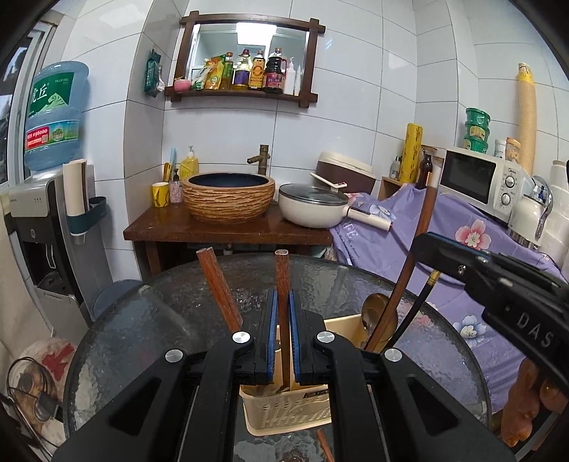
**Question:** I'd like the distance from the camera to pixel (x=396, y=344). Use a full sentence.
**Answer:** Measured from the camera, pixel (x=396, y=344) is 0.348 meters away.

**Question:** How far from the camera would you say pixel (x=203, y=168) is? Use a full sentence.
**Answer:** Looking through the camera, pixel (x=203, y=168) is about 1.039 meters away.

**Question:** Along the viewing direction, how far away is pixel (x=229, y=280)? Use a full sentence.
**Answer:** The camera is separated from pixel (x=229, y=280) by 0.494 meters.

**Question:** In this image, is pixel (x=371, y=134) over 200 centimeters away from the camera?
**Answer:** No.

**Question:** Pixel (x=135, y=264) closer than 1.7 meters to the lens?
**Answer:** Yes.

